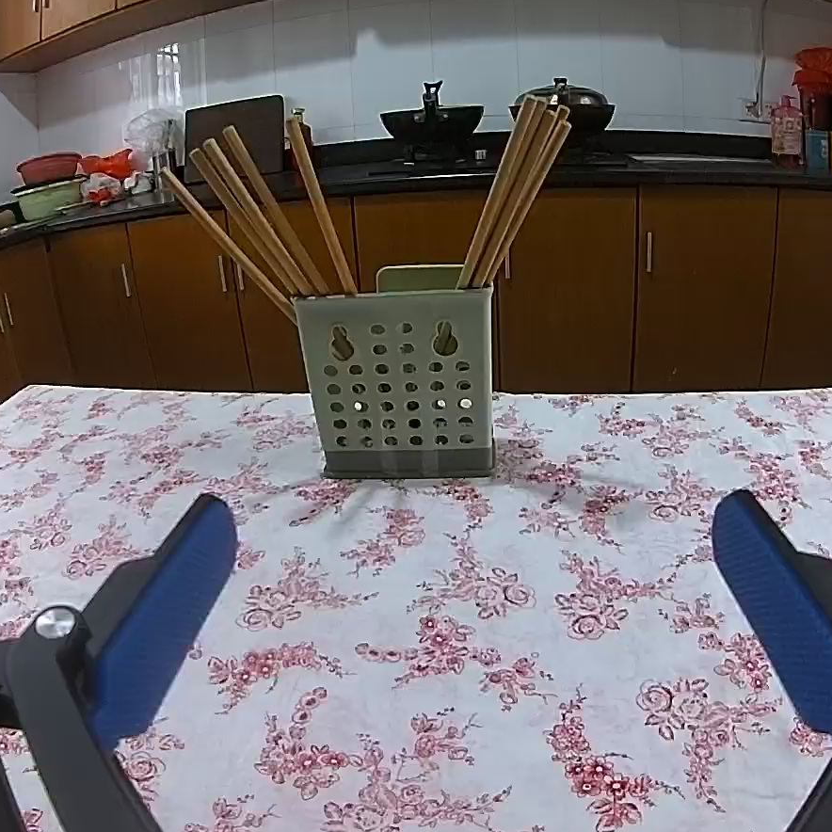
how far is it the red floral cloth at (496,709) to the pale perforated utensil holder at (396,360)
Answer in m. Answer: 0.232 meters.
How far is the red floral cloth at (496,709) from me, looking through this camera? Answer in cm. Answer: 23.0 centimeters.
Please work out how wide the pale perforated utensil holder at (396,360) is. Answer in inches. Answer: 5.0 inches.
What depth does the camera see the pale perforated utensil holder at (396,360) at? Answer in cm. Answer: 38.8 centimeters.
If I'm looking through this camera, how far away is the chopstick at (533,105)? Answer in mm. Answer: 294 millimeters.
